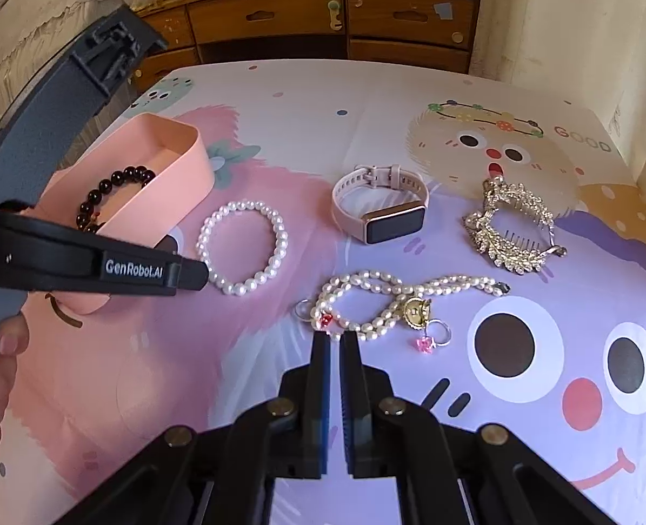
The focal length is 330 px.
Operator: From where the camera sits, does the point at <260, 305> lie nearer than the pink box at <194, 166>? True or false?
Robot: true
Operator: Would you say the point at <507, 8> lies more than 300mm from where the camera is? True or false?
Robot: true
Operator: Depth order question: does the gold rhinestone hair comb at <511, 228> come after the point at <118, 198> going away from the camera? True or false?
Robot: false
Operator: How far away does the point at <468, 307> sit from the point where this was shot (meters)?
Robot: The camera is 0.184m from the point at <468, 307>.
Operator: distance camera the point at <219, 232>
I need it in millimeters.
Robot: Around 234mm.
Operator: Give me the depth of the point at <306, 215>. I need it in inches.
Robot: About 9.3in.
